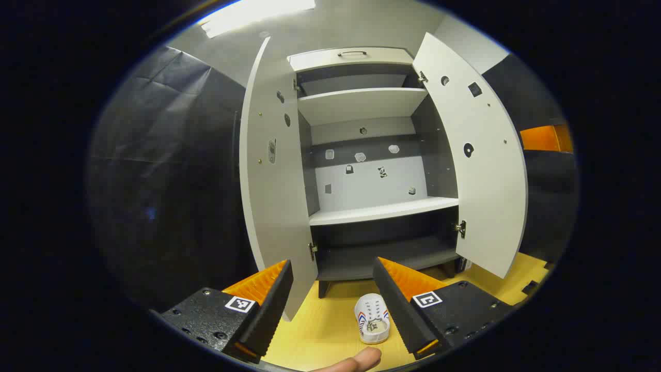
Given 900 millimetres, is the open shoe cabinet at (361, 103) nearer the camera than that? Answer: yes
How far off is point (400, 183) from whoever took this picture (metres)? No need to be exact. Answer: 0.68 metres
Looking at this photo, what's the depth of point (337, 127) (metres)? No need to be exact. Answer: 0.71 metres
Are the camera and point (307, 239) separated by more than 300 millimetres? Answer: yes
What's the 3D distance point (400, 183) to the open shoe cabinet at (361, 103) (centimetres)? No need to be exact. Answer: 42 centimetres
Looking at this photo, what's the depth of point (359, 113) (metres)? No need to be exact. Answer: 0.64 metres
